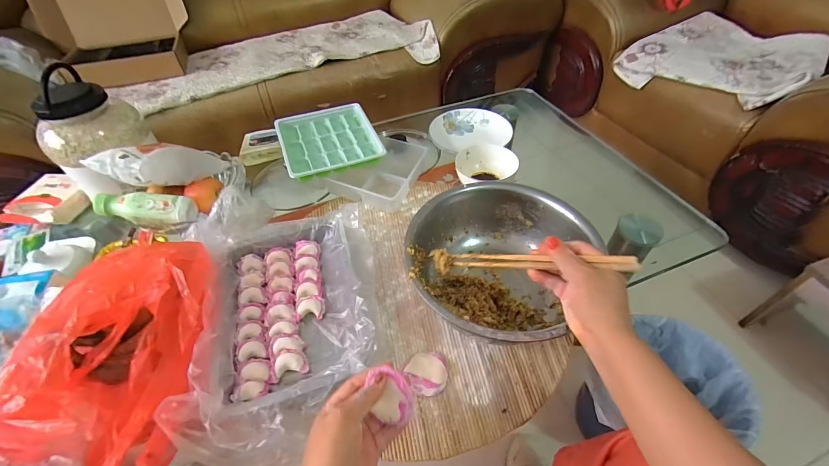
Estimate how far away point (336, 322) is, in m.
0.527
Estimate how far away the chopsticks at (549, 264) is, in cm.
42.0
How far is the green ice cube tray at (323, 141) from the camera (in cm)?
76.5
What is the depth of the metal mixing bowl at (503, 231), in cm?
55.6
